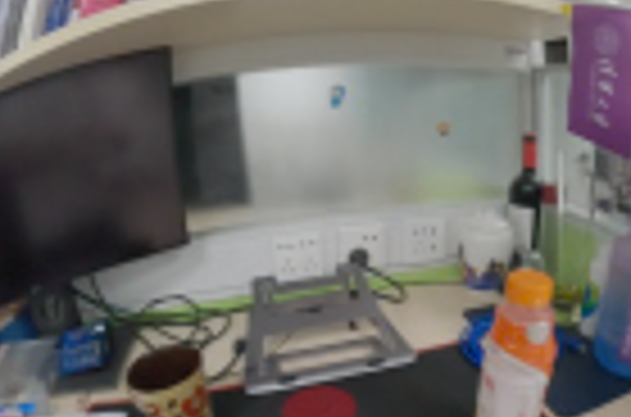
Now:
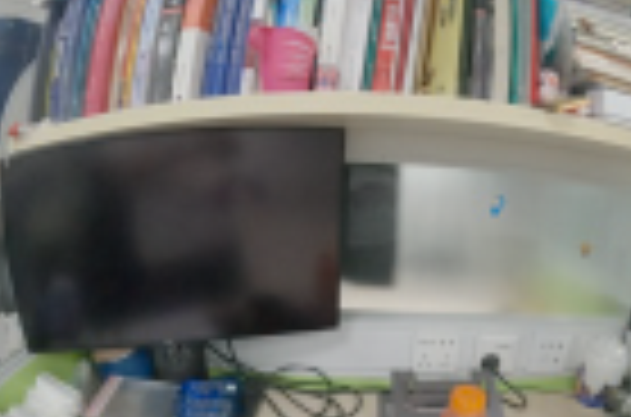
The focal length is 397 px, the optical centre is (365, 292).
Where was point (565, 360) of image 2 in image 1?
[443, 245]
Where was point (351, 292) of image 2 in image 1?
[206, 211]
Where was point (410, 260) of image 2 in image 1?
[261, 169]
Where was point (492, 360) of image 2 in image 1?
[360, 255]
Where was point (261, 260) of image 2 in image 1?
[103, 187]
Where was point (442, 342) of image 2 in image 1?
[302, 243]
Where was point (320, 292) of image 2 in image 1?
[164, 210]
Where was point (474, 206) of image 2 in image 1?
[312, 99]
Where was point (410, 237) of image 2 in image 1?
[251, 142]
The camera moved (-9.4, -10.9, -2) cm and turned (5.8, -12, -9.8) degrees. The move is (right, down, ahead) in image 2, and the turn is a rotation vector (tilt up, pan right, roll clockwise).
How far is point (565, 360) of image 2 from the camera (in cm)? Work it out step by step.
Same point in image 1: (443, 245)
Lens distortion: too large to triangulate
Estimated depth ≈ 70.9 cm
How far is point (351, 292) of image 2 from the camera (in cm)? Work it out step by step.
Same point in image 1: (206, 211)
Lens distortion: too large to triangulate
Estimated depth ≈ 70.0 cm
